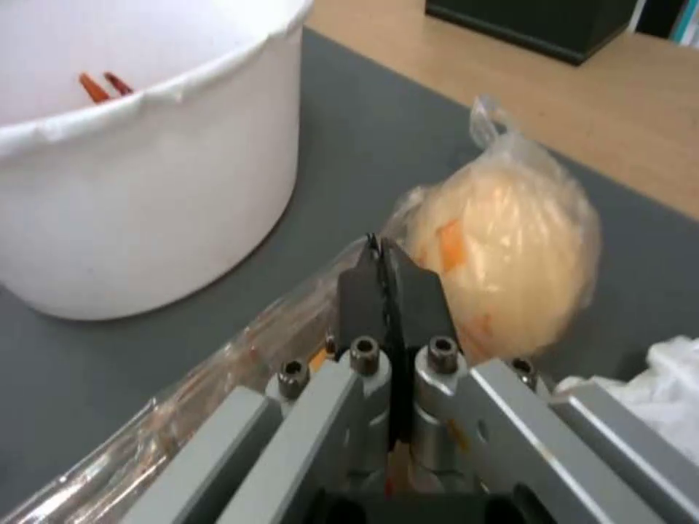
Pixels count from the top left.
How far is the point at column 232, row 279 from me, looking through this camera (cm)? About 19.8 centimeters.
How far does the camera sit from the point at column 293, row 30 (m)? Close to 0.167 meters.
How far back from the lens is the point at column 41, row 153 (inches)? It's 4.5 inches away.
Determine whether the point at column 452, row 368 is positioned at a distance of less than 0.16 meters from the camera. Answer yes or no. yes
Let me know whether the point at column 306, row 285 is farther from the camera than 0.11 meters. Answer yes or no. yes
